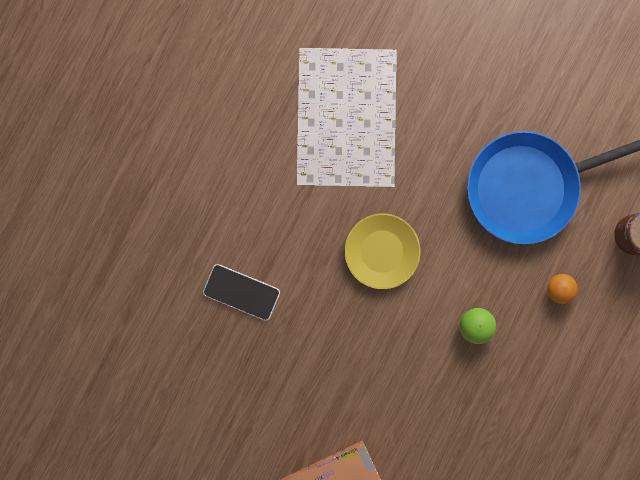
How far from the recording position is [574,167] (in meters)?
2.650

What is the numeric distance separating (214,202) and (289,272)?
0.221 m

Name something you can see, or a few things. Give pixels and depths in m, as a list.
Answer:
- plate [382, 251]: 2.682 m

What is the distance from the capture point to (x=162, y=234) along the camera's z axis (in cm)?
268.6

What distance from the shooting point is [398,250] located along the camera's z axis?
8.799ft

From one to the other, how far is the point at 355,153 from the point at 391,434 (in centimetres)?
60.8

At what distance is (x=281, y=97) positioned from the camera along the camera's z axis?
106.17 inches

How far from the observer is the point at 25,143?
8.831 feet

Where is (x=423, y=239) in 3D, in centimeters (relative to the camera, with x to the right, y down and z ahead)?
(22.3, -0.1, 268.7)

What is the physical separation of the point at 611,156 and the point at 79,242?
3.764ft

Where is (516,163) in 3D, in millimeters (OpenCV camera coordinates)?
(423, -165, 2689)

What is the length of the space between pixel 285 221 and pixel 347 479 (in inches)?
22.10

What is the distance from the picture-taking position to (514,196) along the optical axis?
2.687m

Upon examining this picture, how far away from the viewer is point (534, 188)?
268.7 cm

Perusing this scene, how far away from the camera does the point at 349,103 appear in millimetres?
2697
